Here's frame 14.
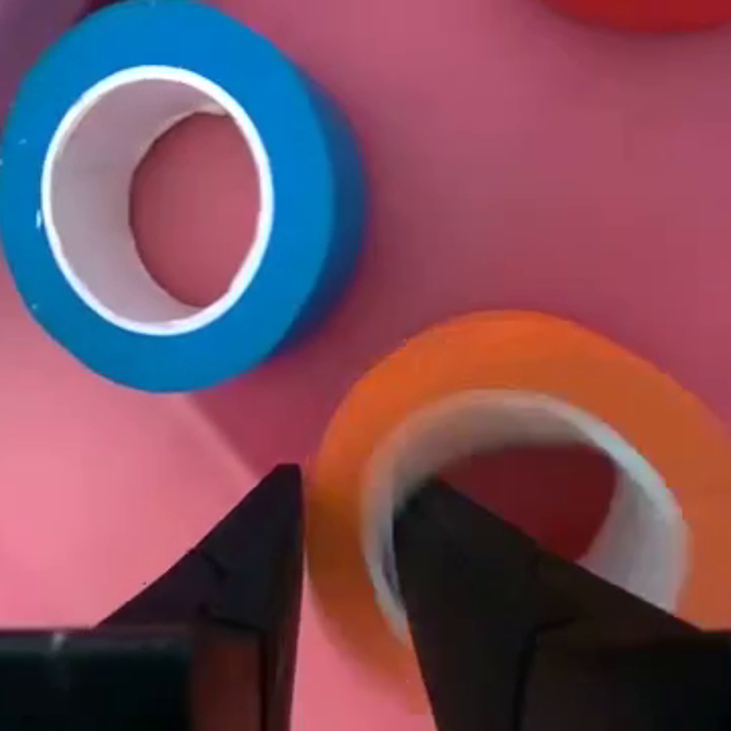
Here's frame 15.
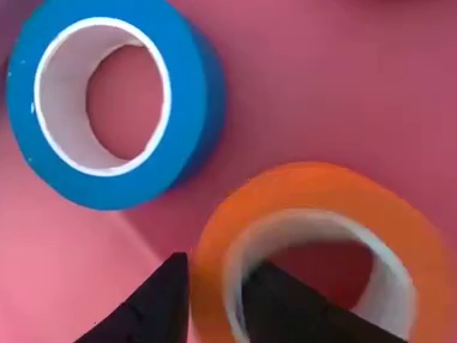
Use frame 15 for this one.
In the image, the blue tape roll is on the left.
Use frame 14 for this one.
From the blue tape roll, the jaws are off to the right as seen in the photo.
